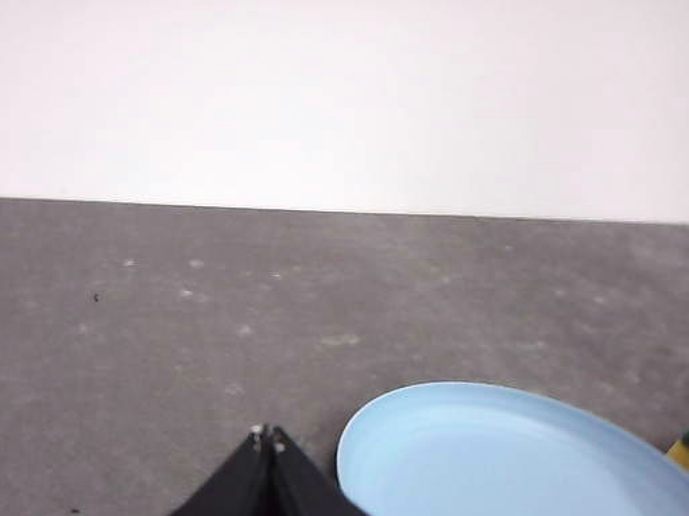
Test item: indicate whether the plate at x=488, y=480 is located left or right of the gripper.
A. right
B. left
A
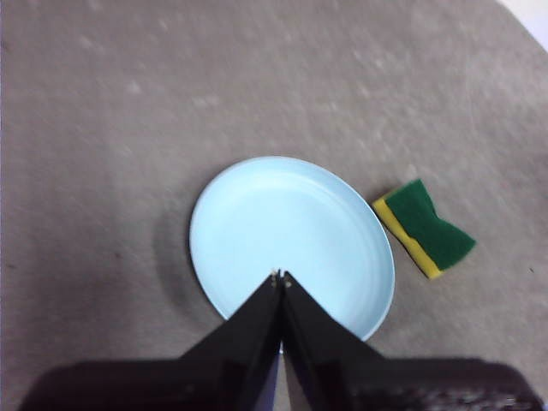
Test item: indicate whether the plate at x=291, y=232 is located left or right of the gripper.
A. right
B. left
A
